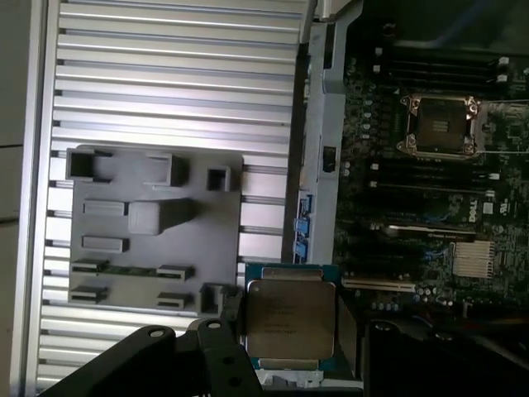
the grey fixture tray est. width (mm) ... 216
